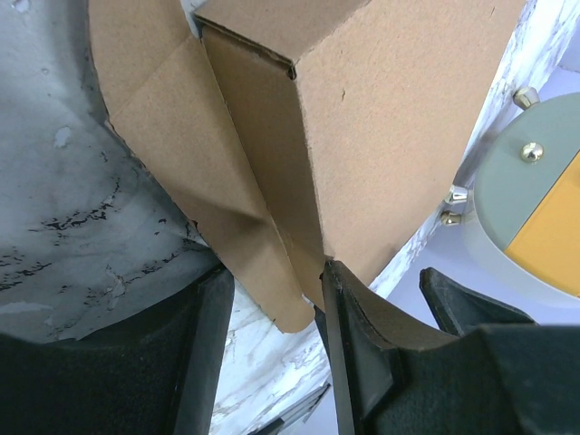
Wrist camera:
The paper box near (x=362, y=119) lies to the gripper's right.
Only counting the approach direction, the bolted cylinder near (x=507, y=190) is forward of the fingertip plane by 20.5 centimeters.
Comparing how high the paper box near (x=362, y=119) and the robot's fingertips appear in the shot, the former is higher.
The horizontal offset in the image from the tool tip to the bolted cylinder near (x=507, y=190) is 25.7 centimeters to the right.
